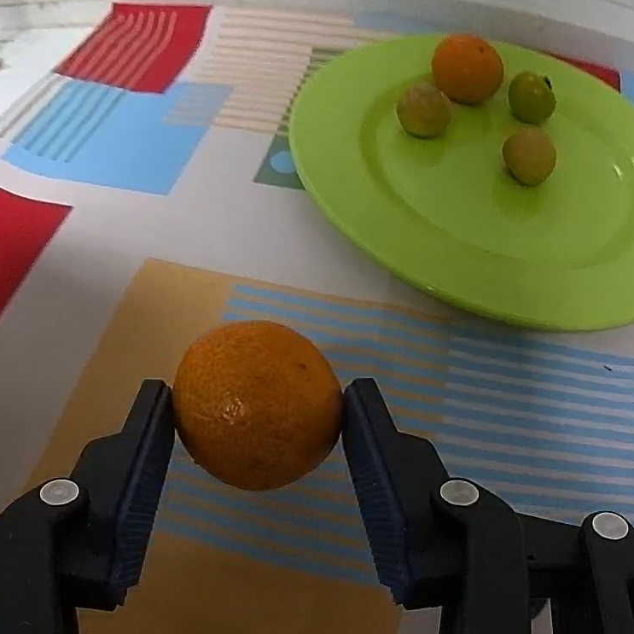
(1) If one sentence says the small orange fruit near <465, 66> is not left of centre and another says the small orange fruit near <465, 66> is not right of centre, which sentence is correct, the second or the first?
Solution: The first
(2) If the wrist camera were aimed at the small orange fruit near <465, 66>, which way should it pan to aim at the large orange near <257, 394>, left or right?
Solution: Left
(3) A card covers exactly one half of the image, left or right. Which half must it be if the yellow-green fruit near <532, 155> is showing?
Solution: Left
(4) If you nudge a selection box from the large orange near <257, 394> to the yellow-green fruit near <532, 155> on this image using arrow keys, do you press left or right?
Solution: Right
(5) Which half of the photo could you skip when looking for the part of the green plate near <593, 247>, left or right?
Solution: Left
